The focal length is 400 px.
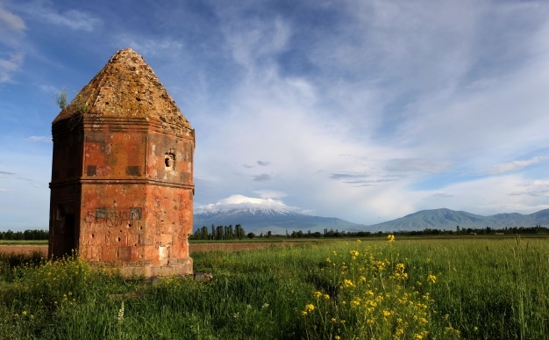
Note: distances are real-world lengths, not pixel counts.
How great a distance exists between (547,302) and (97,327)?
659 centimetres

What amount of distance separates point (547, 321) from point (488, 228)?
45956 millimetres

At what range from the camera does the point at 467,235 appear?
138 feet

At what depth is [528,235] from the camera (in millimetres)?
34812

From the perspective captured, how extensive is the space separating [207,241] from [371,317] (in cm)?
3645

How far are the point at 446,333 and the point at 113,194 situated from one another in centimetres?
847

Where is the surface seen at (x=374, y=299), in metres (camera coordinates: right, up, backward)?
(1.30, -1.67, -5.16)

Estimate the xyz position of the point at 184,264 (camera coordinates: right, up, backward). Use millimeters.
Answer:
(-2617, -2757, -11594)

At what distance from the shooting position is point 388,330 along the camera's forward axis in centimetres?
461

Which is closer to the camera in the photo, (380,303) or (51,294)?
(380,303)

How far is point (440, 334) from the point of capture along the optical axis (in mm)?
5355

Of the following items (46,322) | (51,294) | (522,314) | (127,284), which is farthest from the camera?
(127,284)

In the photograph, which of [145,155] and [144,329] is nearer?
[144,329]

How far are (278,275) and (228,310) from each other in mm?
3478

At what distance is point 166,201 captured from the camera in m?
11.3

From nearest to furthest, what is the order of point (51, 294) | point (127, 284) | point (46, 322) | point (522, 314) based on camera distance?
point (522, 314)
point (46, 322)
point (51, 294)
point (127, 284)

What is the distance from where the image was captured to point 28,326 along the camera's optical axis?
5.87 meters

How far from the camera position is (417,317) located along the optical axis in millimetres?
4715

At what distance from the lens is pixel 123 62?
1220 centimetres

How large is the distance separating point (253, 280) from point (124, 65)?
8.05 meters

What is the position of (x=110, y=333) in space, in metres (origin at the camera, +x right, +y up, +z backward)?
(-2.05, -2.04, -4.97)

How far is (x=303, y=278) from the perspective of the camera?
9766mm

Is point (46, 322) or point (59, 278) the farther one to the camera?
point (59, 278)
